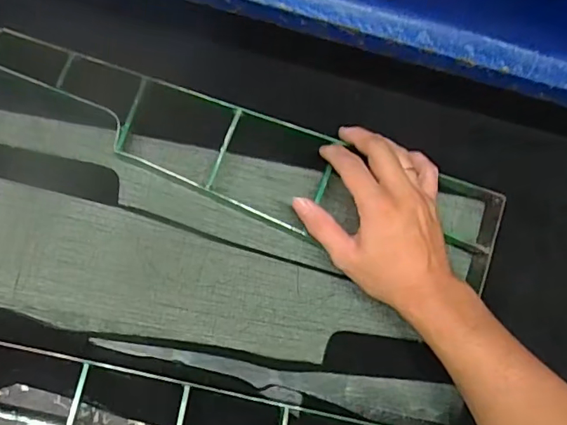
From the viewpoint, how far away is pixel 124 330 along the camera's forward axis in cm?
43.2

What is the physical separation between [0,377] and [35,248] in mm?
118

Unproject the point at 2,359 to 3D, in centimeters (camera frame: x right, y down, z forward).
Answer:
(-24.9, 13.1, 42.8)

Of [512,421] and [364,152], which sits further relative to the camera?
[364,152]

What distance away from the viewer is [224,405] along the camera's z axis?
1.508ft

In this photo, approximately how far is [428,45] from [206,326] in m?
0.302

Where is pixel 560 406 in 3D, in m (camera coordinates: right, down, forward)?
(0.190, 0.134, 0.354)

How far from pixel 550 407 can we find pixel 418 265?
0.129 metres

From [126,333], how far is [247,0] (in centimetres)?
29.7

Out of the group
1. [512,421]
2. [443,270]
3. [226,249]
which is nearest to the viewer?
[512,421]

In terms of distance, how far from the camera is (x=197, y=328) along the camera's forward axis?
44.1cm

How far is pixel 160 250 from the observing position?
17.74 inches

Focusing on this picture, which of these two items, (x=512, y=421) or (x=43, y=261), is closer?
(x=512, y=421)

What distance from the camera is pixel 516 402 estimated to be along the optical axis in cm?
36.1

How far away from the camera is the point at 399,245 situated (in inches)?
15.63

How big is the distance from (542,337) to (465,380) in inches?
5.78

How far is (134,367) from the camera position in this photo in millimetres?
431

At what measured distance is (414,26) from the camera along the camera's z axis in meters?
0.410

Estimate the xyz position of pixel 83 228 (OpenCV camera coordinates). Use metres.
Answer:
(-0.181, 0.014, 0.441)

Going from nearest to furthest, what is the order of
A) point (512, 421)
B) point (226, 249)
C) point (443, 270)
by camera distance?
point (512, 421), point (443, 270), point (226, 249)

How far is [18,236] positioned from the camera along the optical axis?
432mm

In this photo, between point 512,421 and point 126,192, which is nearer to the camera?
point 512,421
